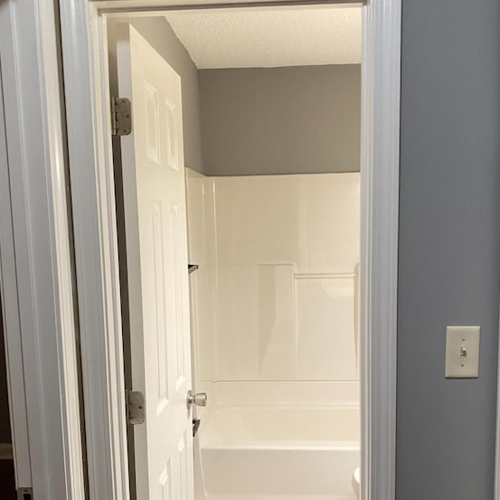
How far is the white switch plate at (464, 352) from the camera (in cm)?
142.6
